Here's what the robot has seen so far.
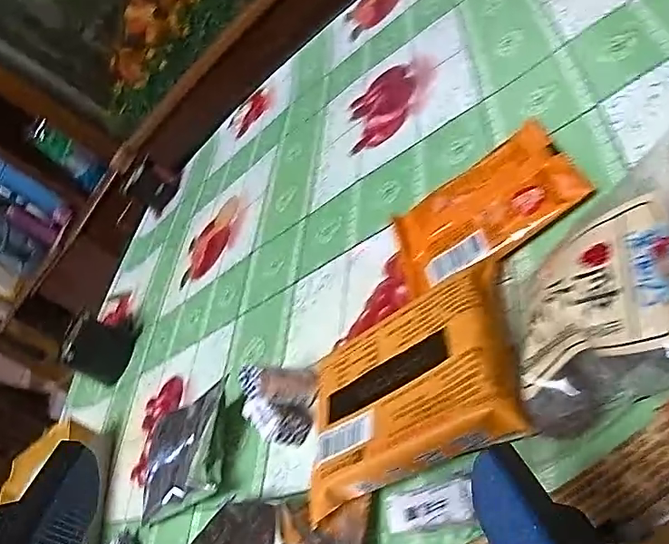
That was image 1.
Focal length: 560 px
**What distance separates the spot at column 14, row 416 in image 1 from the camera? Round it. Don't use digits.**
Three hundred seven centimetres

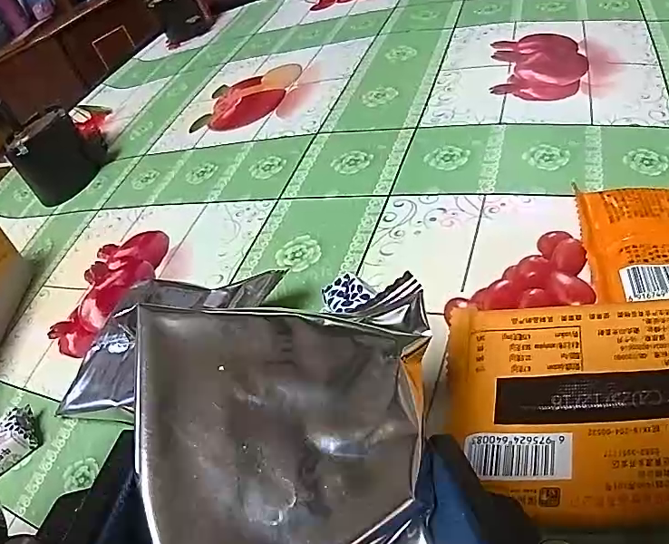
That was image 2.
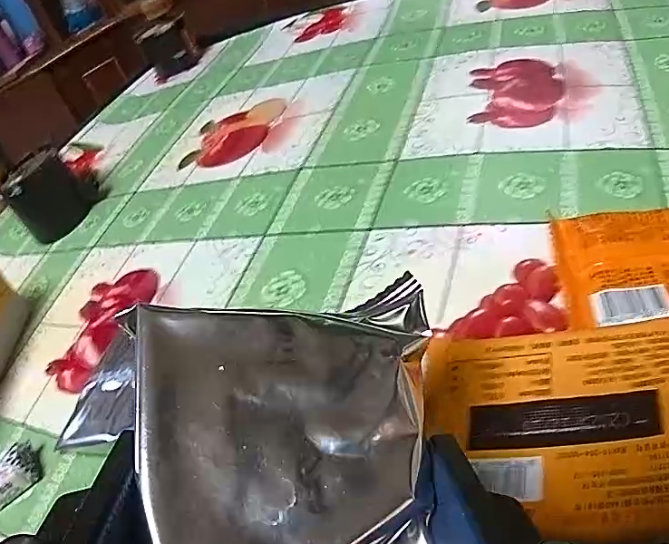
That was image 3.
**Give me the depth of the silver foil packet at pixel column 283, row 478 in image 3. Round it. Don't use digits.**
Ten centimetres

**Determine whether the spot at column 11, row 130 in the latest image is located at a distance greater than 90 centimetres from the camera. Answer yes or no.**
Yes

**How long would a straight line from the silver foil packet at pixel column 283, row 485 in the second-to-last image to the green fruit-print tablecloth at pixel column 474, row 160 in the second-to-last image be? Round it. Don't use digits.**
Twenty-one centimetres

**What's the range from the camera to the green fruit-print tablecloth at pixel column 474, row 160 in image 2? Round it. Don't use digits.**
Twenty-six centimetres

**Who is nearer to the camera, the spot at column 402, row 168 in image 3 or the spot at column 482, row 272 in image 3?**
The spot at column 482, row 272 in image 3

